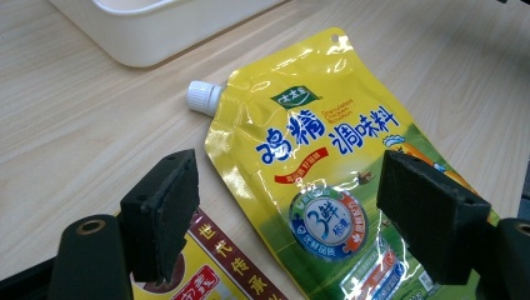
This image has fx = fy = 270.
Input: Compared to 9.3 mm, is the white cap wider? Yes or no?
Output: yes
